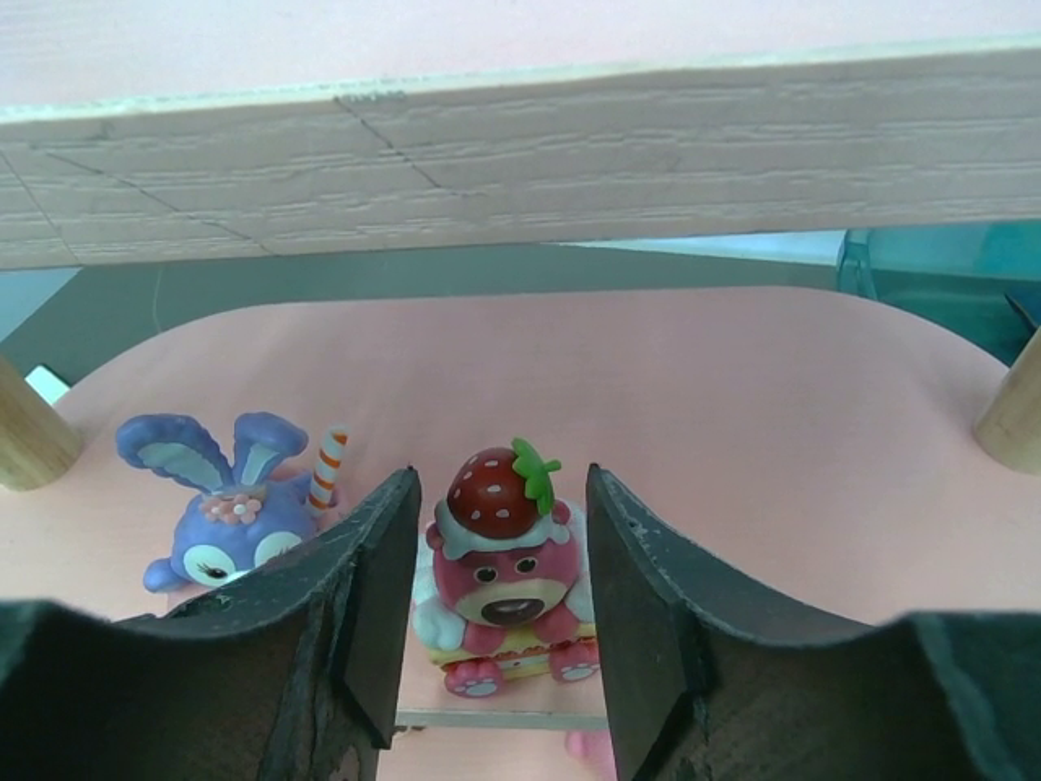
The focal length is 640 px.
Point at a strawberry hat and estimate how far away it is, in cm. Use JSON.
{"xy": [500, 505], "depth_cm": 13.8}
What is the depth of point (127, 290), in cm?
65.5
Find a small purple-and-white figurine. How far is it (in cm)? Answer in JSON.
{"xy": [248, 516], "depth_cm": 15.7}
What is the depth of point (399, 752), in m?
0.32
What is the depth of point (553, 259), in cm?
63.2
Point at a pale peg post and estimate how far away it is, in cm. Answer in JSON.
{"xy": [41, 446], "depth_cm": 23.2}
